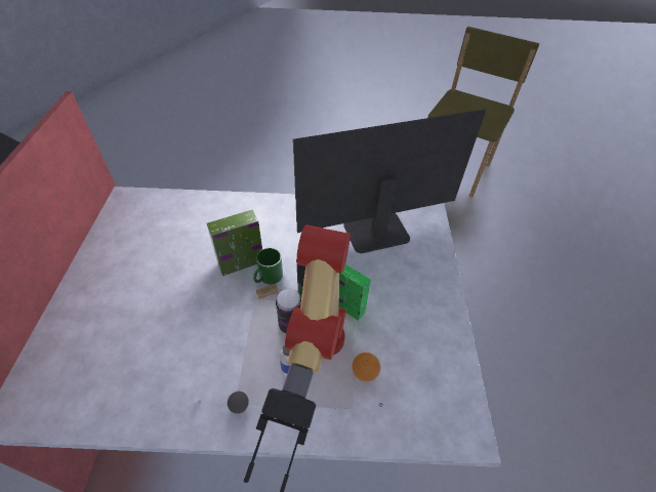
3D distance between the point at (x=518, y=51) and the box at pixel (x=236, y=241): 2.1 meters.
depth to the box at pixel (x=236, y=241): 1.3 meters.
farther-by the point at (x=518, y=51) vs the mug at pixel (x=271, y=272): 1.0 meters.
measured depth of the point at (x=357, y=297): 1.2 meters.
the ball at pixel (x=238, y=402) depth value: 1.1 meters.
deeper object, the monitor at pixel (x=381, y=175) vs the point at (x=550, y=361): The point at (x=550, y=361).
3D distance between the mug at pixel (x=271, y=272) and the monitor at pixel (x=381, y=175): 0.5 meters.
